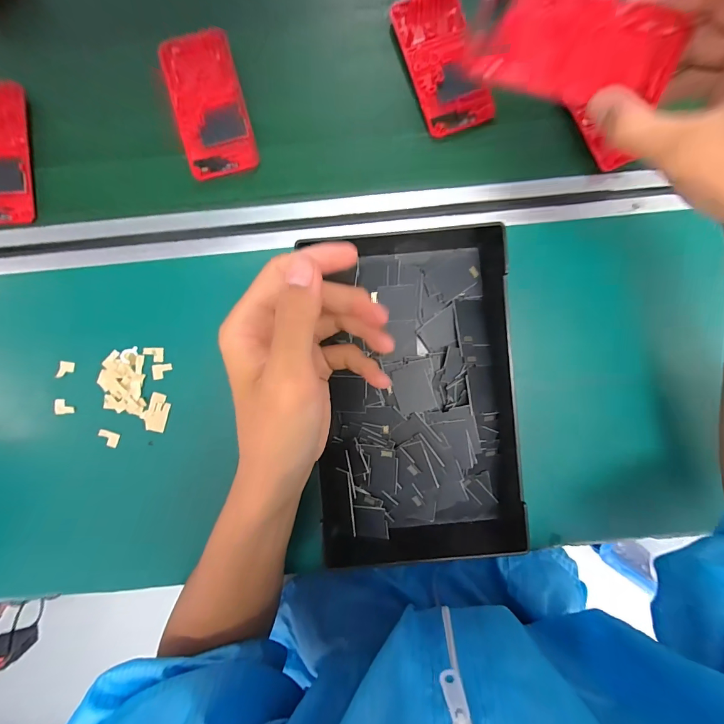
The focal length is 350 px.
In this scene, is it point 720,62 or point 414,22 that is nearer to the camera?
point 720,62

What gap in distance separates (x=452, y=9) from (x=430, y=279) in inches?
9.46

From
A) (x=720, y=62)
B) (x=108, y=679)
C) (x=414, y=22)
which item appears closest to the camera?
(x=720, y=62)

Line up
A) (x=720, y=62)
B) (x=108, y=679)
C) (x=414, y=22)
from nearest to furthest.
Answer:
(x=720, y=62)
(x=108, y=679)
(x=414, y=22)

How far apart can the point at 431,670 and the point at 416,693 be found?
0.013m

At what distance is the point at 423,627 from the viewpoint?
0.789 ft

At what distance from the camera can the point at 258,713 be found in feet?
0.716

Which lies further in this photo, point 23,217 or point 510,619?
point 23,217

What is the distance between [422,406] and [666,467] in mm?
245

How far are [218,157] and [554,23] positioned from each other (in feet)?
0.879

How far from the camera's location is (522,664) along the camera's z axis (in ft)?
0.682

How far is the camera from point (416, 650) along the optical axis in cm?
21.9

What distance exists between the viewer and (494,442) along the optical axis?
11.95 inches

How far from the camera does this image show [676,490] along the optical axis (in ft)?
1.070

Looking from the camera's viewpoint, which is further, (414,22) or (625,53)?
(414,22)

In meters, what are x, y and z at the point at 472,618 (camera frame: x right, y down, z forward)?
(0.080, 0.184, 0.254)

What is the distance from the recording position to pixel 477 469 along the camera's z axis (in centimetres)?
30.7

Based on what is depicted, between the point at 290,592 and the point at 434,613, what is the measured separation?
7.88 inches

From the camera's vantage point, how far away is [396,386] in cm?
29.8

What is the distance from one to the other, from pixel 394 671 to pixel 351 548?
9.0cm

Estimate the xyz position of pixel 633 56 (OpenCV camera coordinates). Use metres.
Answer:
(0.160, -0.181, 0.208)

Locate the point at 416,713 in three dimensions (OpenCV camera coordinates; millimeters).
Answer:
(28, 182, 183)

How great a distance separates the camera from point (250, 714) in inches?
8.36
